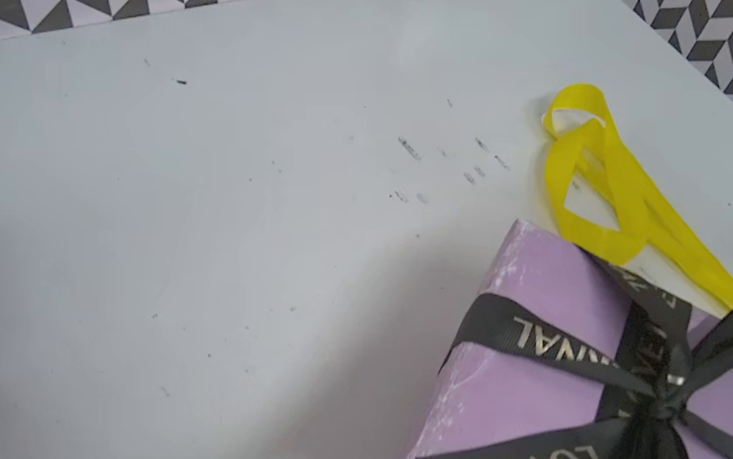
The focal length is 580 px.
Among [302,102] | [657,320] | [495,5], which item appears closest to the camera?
[657,320]

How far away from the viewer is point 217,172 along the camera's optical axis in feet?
1.176

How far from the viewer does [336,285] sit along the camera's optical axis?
318 mm

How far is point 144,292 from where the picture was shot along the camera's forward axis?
0.291 metres

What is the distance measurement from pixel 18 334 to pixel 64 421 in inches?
1.87

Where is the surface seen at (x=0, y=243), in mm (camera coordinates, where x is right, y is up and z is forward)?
(-177, -9, 295)

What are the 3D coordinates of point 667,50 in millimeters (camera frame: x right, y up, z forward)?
(284, 150, 583)

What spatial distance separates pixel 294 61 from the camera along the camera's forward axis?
1.469 ft

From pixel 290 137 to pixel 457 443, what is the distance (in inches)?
9.88

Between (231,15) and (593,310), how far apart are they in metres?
0.348

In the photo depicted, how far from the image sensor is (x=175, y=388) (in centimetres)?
25.9

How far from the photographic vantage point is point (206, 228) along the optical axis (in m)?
0.326

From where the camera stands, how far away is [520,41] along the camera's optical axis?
532mm

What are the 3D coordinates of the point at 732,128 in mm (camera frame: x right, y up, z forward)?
(318, 78, 523)

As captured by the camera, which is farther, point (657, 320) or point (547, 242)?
point (547, 242)

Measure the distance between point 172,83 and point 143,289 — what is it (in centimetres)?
15.9

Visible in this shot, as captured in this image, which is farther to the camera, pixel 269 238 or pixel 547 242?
pixel 269 238

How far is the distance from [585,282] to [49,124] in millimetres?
304

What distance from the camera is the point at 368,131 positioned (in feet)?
1.347

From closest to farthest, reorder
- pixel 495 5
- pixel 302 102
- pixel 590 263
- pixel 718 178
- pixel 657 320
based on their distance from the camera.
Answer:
pixel 657 320 → pixel 590 263 → pixel 302 102 → pixel 718 178 → pixel 495 5

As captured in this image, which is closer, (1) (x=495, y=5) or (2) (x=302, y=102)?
(2) (x=302, y=102)

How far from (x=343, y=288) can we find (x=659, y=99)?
358mm

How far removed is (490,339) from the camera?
0.698ft
